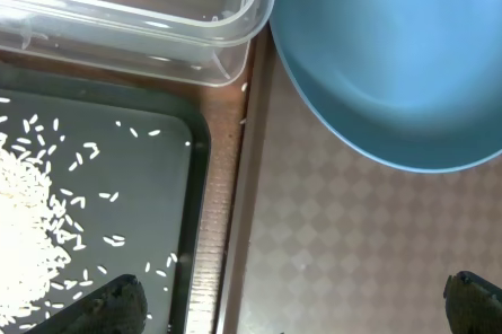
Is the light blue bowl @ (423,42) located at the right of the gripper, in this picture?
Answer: Yes.
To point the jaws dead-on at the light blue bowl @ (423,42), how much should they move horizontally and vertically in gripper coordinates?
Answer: Right by 3.7 inches and up by 1.4 inches.
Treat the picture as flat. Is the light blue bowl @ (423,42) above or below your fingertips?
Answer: Above.
